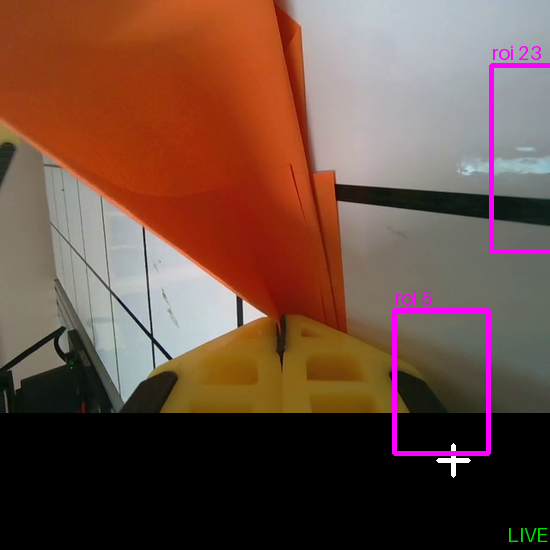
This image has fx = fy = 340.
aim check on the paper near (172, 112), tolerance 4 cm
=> no
